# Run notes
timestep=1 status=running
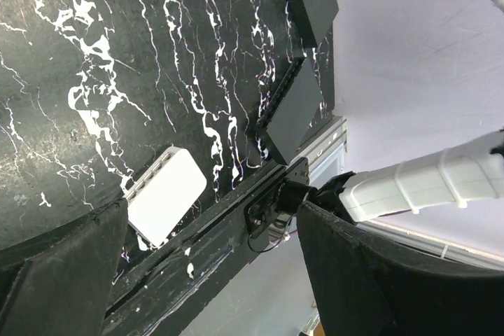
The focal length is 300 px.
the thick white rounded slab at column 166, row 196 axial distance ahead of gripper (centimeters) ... 11.8
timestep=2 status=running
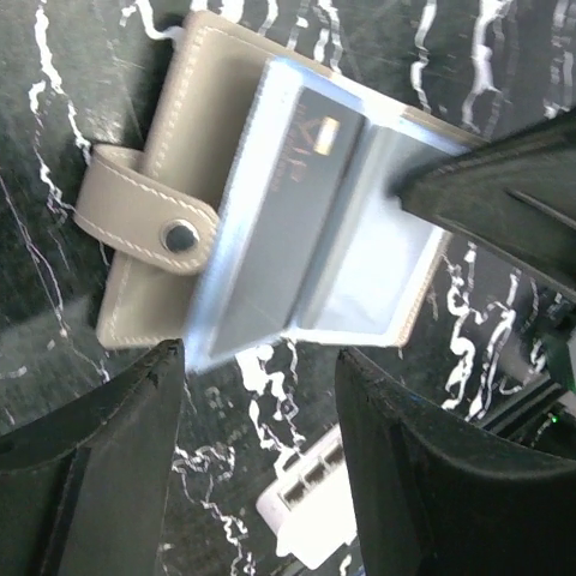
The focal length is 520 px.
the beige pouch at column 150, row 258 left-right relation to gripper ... left
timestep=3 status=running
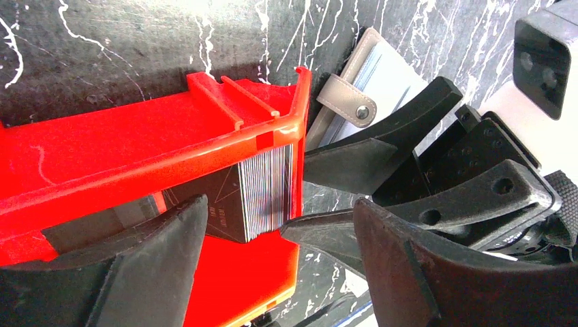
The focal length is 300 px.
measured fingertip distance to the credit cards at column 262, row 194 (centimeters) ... 1.5
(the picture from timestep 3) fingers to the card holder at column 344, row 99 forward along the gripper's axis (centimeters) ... 8.2
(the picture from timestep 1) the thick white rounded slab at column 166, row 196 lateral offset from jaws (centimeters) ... 5.5 to the left
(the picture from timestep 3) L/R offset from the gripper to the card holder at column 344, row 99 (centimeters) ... 4.4 to the right
